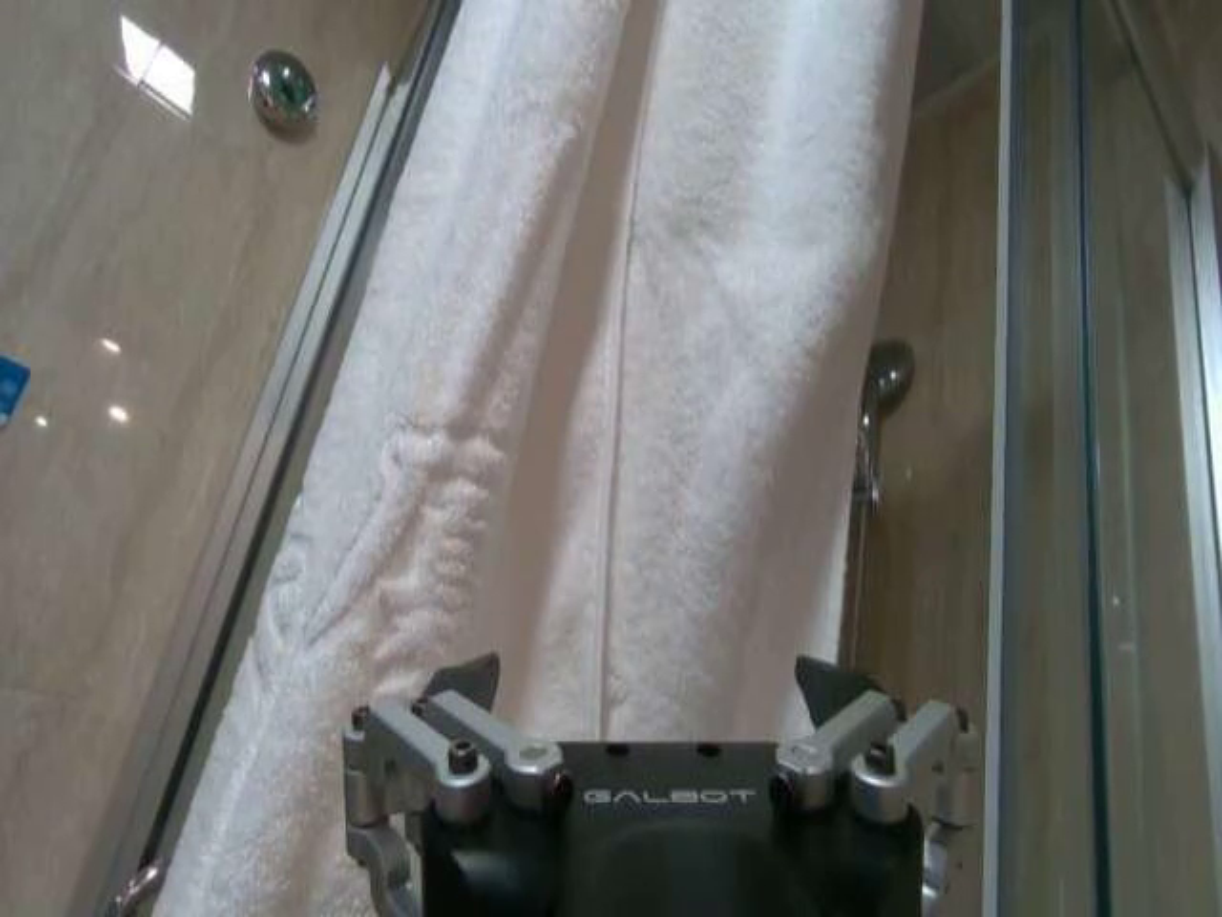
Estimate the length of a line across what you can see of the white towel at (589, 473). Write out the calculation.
True span: about 31.5 cm
Opposite edges: (334, 388), (843, 559)
Apparent span = sqrt((843 - 334)^2 + (559 - 388)^2) = 537 px
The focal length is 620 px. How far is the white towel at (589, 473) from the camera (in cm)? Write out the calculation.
Depth = focal length * true span / apparent span = 620 * 31.5 / 537 = 36.4 cm
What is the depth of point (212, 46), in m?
0.918
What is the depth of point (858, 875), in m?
0.110
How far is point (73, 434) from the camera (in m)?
0.770
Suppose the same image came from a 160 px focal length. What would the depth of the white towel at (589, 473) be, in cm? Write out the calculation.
Depth = focal length * true span / apparent span = 160 * 31.5 / 537 = 9.4 cm
